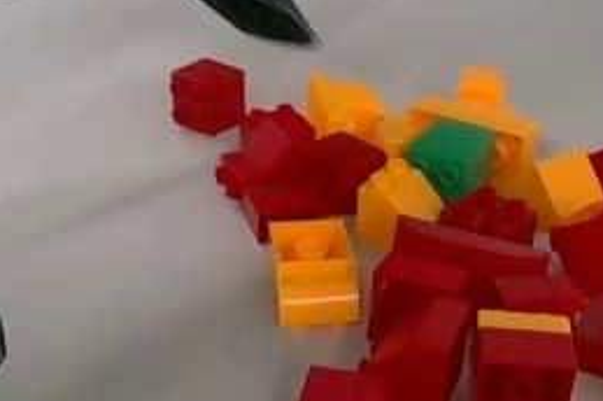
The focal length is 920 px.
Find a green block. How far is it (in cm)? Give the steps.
Position in the image: (455, 155)
Edges: (434, 127), (483, 183)
Size in the image = sqrt((483 - 434)**2 + (183 - 127)**2) = 74 px
True size ~ 3.5 cm
Depth = focal length * true size / size in the image = 920 * 3.5 / 74 = 43.5 cm
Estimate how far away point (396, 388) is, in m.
0.308
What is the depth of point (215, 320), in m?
0.354
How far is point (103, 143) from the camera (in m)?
0.480
